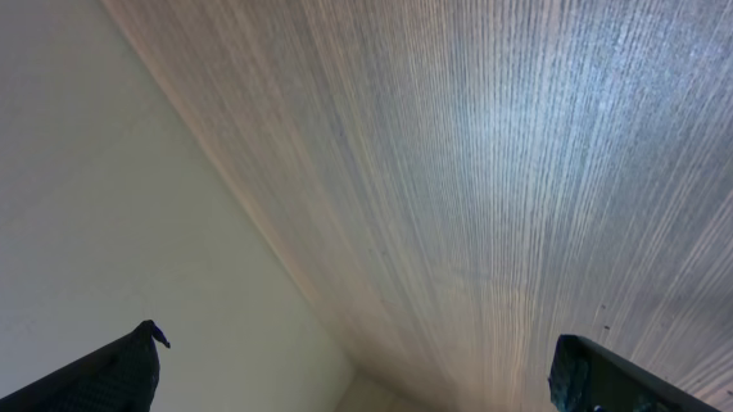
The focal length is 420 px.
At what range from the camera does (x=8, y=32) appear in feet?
1.04

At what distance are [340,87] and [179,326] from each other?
0.40 m

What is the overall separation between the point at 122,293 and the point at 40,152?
17.4 cm

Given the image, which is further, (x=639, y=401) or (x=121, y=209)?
(x=121, y=209)

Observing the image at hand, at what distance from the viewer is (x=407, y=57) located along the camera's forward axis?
0.24 meters

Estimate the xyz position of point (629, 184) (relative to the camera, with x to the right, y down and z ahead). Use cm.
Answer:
(14.6, -1.2, 23.0)

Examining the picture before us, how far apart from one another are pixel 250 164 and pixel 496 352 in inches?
14.23

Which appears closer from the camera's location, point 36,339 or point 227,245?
point 36,339

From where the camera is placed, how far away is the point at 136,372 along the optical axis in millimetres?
85

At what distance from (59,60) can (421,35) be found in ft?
1.06

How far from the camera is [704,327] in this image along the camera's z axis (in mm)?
287

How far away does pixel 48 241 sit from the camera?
0.38 m

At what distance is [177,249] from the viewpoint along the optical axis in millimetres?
501

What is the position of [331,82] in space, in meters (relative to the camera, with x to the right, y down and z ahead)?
(-0.024, -0.087, 0.292)

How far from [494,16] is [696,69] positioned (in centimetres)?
8.7

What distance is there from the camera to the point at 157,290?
1.611ft

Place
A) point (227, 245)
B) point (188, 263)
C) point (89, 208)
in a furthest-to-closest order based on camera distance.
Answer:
point (227, 245) → point (188, 263) → point (89, 208)

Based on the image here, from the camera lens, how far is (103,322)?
1.449 ft

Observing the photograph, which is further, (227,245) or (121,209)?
(227,245)

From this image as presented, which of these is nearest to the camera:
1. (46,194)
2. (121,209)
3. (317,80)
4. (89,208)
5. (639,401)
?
(639,401)

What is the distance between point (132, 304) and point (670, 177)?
1.670 ft

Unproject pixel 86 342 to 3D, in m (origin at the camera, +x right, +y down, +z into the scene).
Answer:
(-0.295, 0.143, 0.432)

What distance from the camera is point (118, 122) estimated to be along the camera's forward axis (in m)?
0.41
